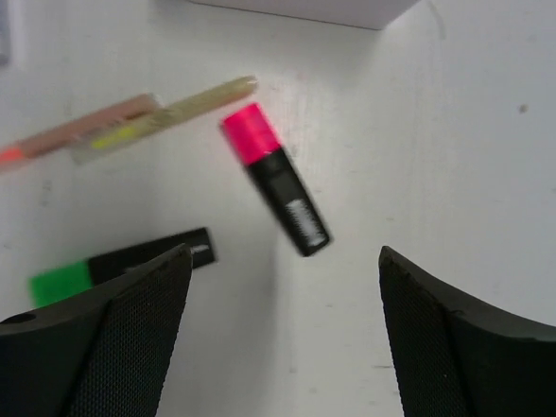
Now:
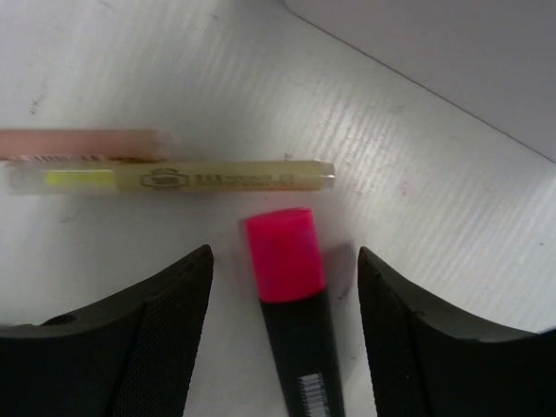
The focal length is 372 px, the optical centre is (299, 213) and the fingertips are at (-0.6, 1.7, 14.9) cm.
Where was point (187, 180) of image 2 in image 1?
[176, 112]
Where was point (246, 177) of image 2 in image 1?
[208, 98]
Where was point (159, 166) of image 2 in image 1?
[156, 111]
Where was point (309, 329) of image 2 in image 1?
[284, 173]
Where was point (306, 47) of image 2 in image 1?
[208, 19]
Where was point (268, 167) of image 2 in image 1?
[218, 89]
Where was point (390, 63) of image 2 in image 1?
[257, 8]
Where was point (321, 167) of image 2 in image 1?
[248, 78]
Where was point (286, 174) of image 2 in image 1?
[230, 89]
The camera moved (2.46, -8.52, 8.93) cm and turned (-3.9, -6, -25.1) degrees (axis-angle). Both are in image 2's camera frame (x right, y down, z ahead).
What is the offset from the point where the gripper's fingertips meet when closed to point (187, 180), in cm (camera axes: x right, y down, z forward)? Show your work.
Match in image 1: (176, 112)
Lens distortion: small
With the camera's turn undone = (176, 112) rotated by (3.9, 6, 25.1) degrees = (274, 53)
Parallax in y = 53 - 180 = -127 px
Pixels from centre = 53 - 213 = -160 px
Depth = (focal length * move down - pixels from centre * move ahead) / parallax = (372 * (-8.52) - (-160) * 8.93) / (-127) = (-3169.44 - (-1428.8)) / (-127) = -1740.64 / (-127) = 13.7 cm
Right of the camera = (x - centre x) * depth / focal length = (187 - 299) * 13.7 / 372 = -4.1 cm
Down from the camera = (y - centre y) * depth / focal length = (180 - 213) * 13.7 / 372 = -1.2 cm
From the fingertips = (right, down, depth) - fingertips = (-4.1, -1.2, 13.7) - (-0.6, 1.7, 14.9) = (-3.5, -2.9, -1.2) cm
Is that point where the fingertips would close? no
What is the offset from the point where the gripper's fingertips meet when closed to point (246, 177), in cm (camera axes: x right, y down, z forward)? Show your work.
Match in image 1: (208, 98)
Lens distortion: small
With the camera's turn undone = (208, 98) rotated by (3.9, 6, 25.1) degrees = (309, 52)
Parallax in y = 52 - 177 = -125 px
Pixels from centre = 52 - 213 = -161 px
Depth = (focal length * move down - pixels from centre * move ahead) / parallax = (372 * (-8.52) - (-161) * 8.93) / (-125) = (-3169.44 - (-1437.73)) / (-125) = -1731.71 / (-125) = 13.9 cm
Right of the camera = (x - centre x) * depth / focal length = (246 - 299) * 13.9 / 372 = -2.0 cm
Down from the camera = (y - centre y) * depth / focal length = (177 - 213) * 13.9 / 372 = -1.3 cm
From the fingertips = (right, down, depth) - fingertips = (-2.0, -1.3, 13.9) - (-0.6, 1.7, 14.9) = (-1.4, -3.0, -1.0) cm
Is that point where the fingertips would close? no
